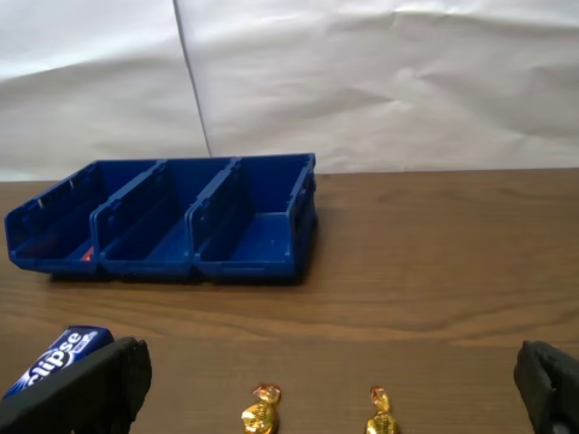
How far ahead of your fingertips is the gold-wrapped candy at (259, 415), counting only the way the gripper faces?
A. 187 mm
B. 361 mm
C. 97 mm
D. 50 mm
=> C
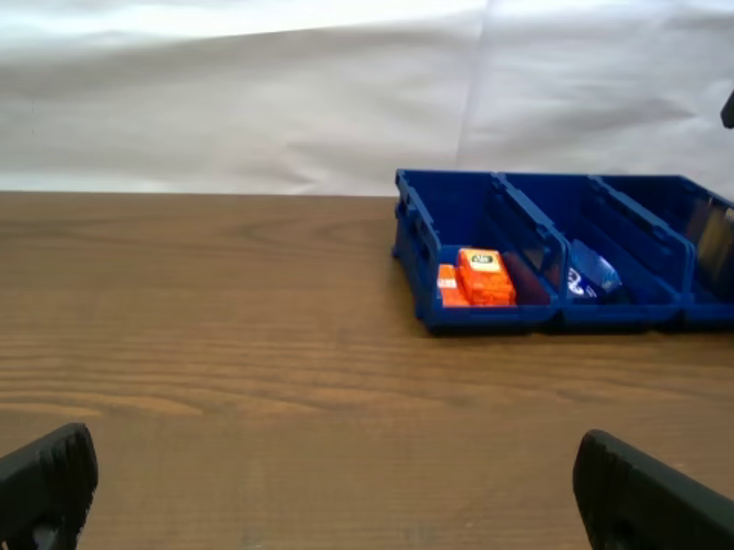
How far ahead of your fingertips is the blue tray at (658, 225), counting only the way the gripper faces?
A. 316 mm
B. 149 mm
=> A
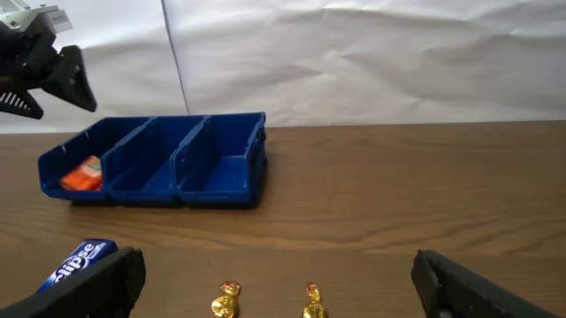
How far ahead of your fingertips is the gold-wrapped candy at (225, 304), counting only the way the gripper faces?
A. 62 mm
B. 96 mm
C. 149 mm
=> B
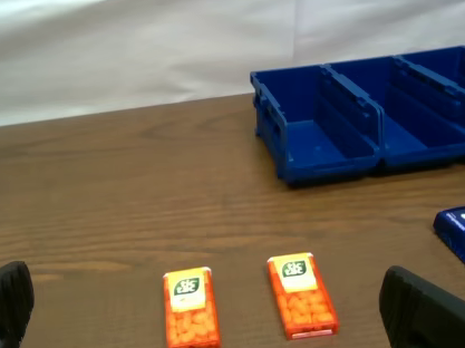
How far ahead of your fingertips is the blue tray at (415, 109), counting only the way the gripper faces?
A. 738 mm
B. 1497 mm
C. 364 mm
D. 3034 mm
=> C
